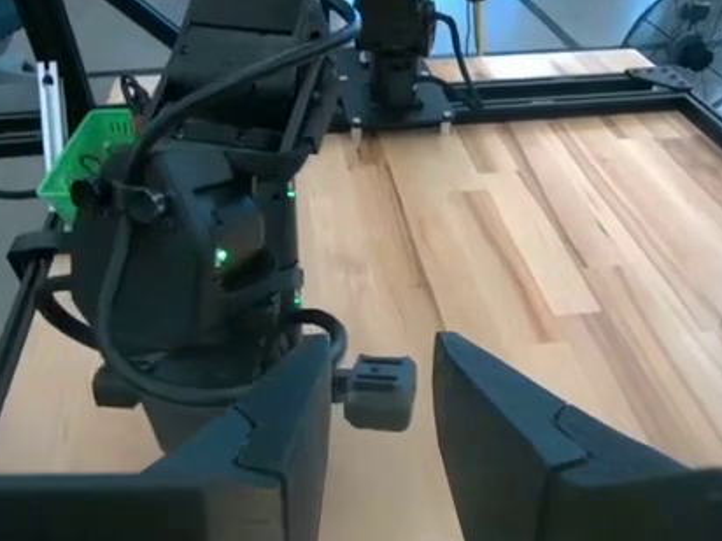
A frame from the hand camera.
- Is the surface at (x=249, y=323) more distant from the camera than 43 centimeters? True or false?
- False.
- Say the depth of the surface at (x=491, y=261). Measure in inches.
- ~20.5 inches.
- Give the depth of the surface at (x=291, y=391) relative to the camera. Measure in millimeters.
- ~77 millimeters.
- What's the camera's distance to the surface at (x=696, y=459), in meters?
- ~0.387 meters.
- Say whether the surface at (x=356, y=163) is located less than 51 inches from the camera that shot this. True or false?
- True.
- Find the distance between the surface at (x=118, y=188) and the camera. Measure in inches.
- ~8.3 inches.
